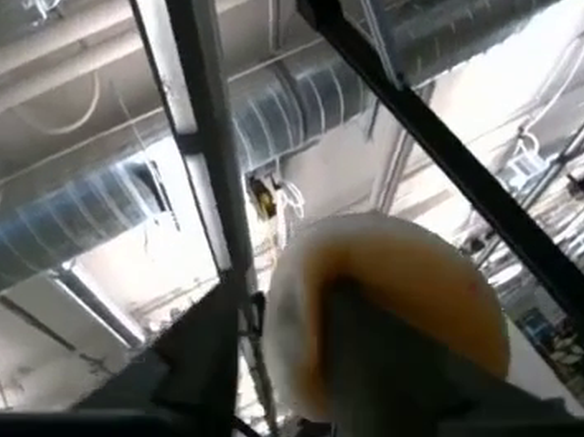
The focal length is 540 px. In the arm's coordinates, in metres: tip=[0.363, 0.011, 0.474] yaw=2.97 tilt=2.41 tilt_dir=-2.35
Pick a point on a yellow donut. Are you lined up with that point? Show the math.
Yellow donut: at (419, 302)
Spot straight below the gripper: (290, 309)
Error right in the picture: about 0.022 m
Error up in the picture: about -0.004 m
Picture right, in the arm's axes = (cos(yaw), sin(yaw)) = (cos(2.97), sin(2.97)) = (-0.985, 0.171)
Picture up, in the arm's axes = (-sin(yaw), cos(yaw)) = (-0.171, -0.985)
Move = error right * picture right + error up * picture up = 0.022 * (-0.985, 0.171) + (-0.004) * (-0.171, -0.985) = (-0.021, 0.008) m
Target = tip + move = (0.363, 0.011) + (-0.021, 0.008) = (0.342, 0.019) m
Length of the move = sqrt((-0.021)^2 + 0.008^2) = 0.022 m
Lined up (within 0.02 m)? 0.022 >= 0.02, so no
